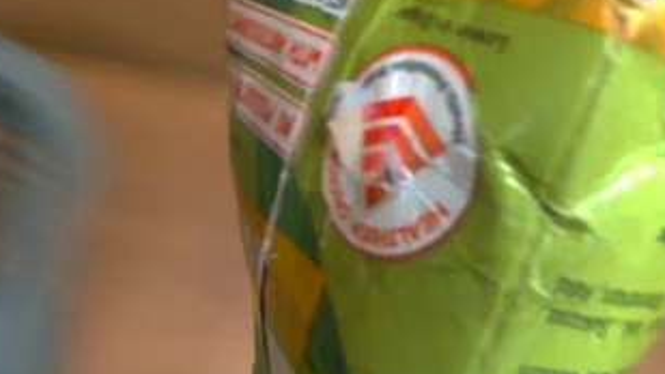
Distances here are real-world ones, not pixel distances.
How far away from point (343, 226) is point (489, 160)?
0.016 metres

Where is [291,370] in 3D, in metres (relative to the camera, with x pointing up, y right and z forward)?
(-0.019, -0.004, 0.073)

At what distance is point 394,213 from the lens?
61 mm

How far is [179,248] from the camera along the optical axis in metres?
0.599

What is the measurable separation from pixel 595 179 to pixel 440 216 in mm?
13

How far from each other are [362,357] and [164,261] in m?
0.546

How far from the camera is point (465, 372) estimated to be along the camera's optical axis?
57 millimetres

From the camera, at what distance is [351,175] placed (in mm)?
64

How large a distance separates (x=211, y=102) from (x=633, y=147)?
65.0 centimetres

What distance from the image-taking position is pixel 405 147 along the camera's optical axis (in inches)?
2.40

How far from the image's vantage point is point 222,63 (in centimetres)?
69.2

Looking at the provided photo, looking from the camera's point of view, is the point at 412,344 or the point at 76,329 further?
the point at 76,329

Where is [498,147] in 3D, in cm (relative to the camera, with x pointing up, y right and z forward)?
(0.3, 1.4, 5.6)

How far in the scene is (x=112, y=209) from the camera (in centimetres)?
60.7

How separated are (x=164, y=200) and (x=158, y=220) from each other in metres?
0.020

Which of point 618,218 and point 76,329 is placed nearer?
point 618,218

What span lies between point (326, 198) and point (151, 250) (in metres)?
0.550

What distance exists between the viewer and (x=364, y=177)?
63mm

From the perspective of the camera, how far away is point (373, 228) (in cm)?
6.3

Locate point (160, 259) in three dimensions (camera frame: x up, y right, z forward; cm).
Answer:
(-6.0, -14.3, 59.0)
